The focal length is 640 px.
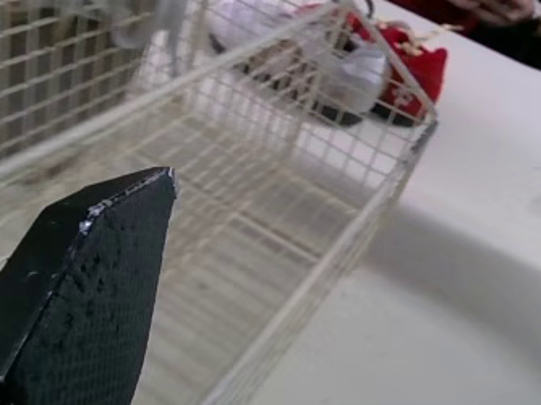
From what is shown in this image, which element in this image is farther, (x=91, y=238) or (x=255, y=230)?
(x=255, y=230)

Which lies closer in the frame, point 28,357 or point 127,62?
point 28,357

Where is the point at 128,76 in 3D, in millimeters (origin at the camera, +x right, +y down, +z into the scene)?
(-65, -58, 297)

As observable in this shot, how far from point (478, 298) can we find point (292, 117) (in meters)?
0.167

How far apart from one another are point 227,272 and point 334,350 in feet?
0.209

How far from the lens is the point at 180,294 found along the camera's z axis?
0.302 m

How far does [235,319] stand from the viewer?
0.301 m

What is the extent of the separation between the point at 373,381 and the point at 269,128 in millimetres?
187

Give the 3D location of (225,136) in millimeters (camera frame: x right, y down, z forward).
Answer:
(-27, -42, 407)

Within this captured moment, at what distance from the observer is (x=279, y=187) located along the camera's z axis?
385mm

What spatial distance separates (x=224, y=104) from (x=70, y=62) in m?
0.178

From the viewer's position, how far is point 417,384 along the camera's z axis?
0.305 meters

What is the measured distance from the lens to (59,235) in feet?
0.240

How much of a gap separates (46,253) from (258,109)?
14.42 inches

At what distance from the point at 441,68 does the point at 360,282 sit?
207 millimetres

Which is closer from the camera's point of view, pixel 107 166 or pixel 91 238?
pixel 91 238

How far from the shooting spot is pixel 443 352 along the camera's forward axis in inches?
12.80

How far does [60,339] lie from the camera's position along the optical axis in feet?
0.221

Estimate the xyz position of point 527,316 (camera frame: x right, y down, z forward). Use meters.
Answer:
(0.150, 0.067, 0.365)

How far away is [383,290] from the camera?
1.134 feet

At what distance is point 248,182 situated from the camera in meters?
0.380
